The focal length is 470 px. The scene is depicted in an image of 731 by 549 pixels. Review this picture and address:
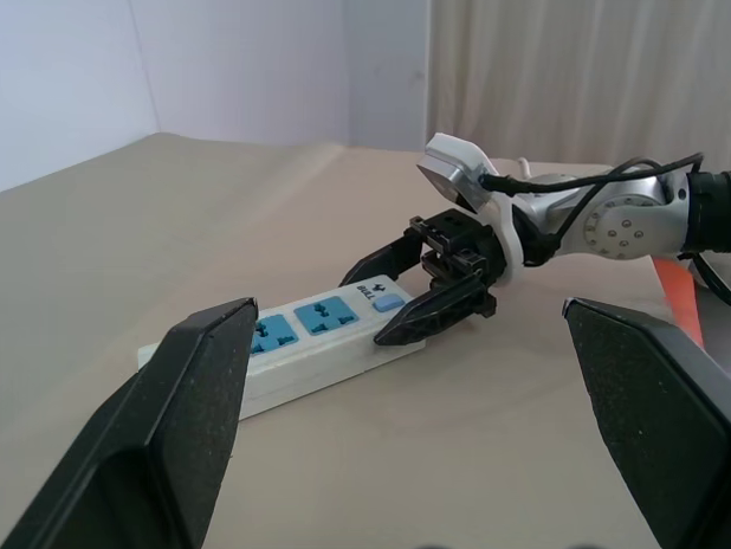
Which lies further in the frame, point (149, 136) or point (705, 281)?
point (149, 136)

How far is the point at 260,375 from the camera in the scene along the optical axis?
0.901 feet

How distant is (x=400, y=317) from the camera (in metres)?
0.299

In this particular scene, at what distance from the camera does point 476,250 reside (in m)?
0.316

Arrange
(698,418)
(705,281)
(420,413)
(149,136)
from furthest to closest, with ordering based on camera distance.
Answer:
1. (149,136)
2. (705,281)
3. (420,413)
4. (698,418)

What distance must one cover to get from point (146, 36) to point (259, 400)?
83.9 cm

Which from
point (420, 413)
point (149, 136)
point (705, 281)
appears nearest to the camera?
point (420, 413)

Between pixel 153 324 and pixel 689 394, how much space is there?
0.378 metres

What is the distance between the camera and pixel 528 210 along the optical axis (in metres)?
0.328

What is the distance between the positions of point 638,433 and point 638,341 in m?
0.015

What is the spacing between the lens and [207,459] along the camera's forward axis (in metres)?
0.072

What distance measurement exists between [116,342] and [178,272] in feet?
0.350

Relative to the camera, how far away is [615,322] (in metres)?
0.083

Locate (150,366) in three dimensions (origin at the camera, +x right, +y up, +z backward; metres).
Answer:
(-0.033, -0.014, -0.070)

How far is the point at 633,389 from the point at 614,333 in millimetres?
11

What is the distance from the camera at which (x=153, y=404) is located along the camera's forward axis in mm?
62

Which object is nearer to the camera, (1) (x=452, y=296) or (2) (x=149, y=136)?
(1) (x=452, y=296)

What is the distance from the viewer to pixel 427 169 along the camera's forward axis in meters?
0.301

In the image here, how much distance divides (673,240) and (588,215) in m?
0.062

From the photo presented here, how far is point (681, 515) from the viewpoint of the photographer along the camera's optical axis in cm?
6.5

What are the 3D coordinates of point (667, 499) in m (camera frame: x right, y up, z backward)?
(0.046, -0.034, -0.068)

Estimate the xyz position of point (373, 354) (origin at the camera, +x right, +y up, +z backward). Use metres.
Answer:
(0.005, -0.053, -0.309)

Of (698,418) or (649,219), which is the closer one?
(698,418)
